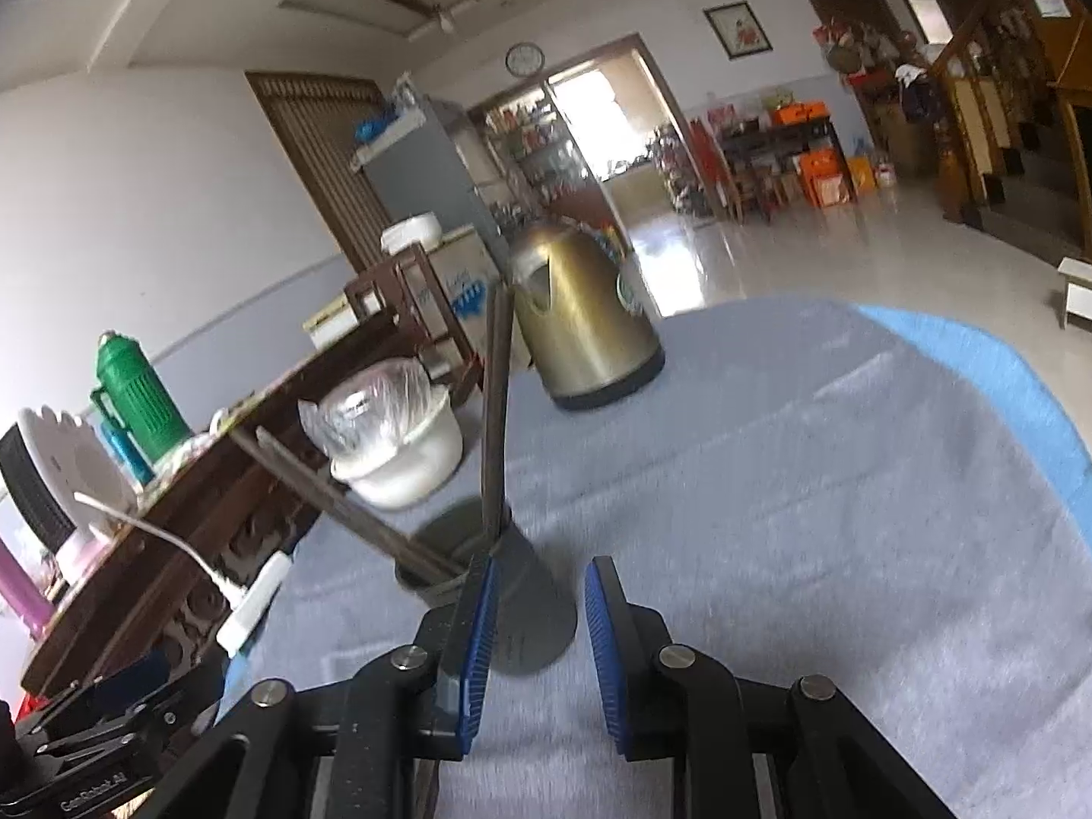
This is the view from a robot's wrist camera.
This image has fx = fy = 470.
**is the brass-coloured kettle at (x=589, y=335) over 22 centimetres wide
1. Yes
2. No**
2.

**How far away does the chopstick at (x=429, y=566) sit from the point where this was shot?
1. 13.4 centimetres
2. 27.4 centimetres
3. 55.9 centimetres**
2.

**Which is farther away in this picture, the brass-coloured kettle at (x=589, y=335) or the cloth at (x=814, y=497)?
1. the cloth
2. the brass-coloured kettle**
2.

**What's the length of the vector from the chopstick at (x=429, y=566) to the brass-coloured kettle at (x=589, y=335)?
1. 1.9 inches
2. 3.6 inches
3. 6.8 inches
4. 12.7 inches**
4.

